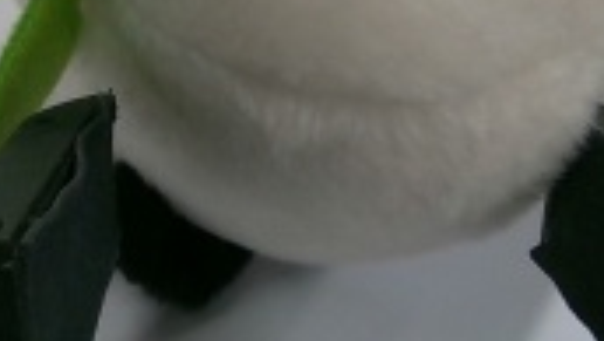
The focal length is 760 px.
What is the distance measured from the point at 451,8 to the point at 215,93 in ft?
0.113

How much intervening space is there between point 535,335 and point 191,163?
9.8cm

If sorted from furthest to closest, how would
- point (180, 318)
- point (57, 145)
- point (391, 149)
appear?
point (180, 318) → point (391, 149) → point (57, 145)

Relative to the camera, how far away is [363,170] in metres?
0.110

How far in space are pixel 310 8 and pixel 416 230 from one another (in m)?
0.040

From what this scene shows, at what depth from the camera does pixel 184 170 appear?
0.103 m

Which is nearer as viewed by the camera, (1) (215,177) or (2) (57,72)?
(2) (57,72)

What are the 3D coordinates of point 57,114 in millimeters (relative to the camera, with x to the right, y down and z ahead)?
(-31, -7, 94)

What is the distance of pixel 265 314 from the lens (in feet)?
0.492

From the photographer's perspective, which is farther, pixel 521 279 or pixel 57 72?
pixel 521 279

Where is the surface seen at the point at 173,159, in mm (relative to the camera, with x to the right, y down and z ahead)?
(-17, -2, 102)

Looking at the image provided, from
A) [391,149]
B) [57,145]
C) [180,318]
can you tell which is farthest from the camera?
[180,318]

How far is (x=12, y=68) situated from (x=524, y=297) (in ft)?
0.404

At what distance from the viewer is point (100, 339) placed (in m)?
0.138

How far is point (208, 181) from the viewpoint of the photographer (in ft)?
0.379

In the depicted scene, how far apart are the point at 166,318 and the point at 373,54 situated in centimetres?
7.1

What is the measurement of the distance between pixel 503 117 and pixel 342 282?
71 millimetres

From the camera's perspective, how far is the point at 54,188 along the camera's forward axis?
0.267 feet

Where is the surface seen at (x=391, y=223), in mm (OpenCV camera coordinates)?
(13, 8, 115)

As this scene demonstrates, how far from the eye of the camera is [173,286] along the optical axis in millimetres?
147

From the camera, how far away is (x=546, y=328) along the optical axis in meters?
0.168

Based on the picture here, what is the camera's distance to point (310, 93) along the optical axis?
10.3 centimetres

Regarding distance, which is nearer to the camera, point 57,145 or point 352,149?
point 57,145
